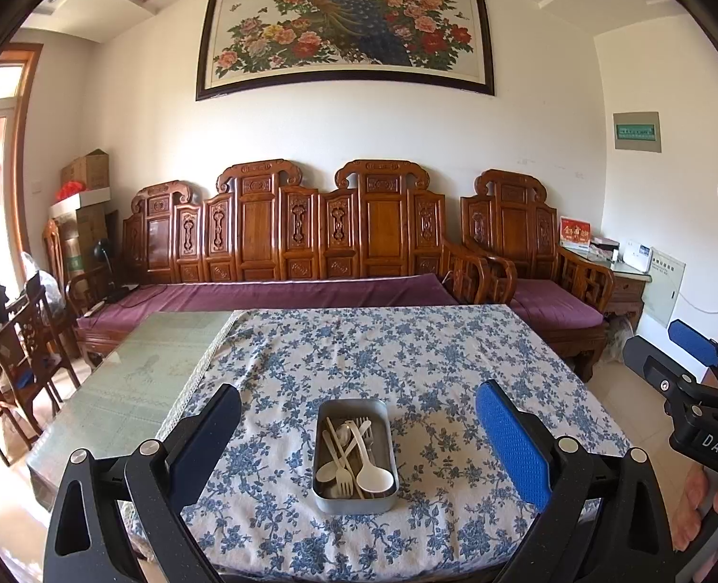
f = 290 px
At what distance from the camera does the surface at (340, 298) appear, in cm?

132.7

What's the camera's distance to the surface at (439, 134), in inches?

58.1

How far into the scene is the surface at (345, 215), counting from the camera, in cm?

156.5

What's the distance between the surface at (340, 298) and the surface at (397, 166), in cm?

80.5

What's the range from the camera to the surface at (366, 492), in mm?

364

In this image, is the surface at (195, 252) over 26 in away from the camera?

yes

